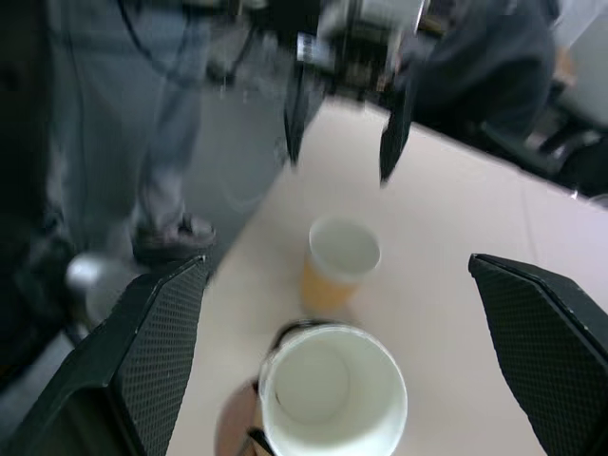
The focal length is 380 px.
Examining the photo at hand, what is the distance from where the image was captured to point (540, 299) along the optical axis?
73 mm

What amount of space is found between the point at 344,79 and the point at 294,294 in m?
0.229

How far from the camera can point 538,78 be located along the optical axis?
972 mm

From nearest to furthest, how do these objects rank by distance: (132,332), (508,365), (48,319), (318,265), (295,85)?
(132,332) → (508,365) → (295,85) → (318,265) → (48,319)

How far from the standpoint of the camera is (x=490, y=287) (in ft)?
0.307

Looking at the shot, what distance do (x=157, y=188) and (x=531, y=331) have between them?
111.8cm

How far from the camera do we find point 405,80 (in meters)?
0.260

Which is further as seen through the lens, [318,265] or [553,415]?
[318,265]

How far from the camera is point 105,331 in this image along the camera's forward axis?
0.212 ft

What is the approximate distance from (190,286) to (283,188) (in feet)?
1.382

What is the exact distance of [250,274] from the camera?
1.337 ft

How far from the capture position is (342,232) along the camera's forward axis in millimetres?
377

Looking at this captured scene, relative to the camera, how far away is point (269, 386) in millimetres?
224

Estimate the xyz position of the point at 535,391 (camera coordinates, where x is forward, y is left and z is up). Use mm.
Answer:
(75, -48, -33)

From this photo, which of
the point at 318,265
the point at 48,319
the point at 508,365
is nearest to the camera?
the point at 508,365

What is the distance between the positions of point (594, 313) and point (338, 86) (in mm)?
237

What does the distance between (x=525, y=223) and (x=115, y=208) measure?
2.964 feet

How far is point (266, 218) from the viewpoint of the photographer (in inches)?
18.36

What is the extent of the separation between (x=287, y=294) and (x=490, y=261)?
0.320 meters

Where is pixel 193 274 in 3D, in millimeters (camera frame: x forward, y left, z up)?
(93, 26, -11)

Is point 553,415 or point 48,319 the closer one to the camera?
point 553,415

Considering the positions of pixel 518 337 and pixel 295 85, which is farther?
pixel 295 85

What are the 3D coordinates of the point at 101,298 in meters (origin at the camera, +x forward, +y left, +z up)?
(0.444, 0.237, -0.084)
